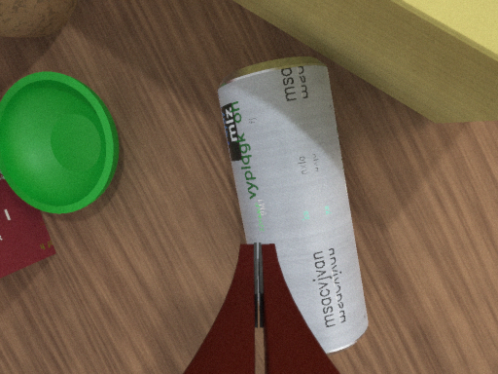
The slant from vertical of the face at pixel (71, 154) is 90 deg.
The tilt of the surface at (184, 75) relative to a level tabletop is 0 deg.
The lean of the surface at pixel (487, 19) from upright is 90 deg.
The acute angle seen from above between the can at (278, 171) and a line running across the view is 79 deg.
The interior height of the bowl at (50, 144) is 0.021 metres.
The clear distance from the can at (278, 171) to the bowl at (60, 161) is 0.067 metres.
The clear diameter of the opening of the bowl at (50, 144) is 0.073 metres.
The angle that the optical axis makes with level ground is 74 deg.
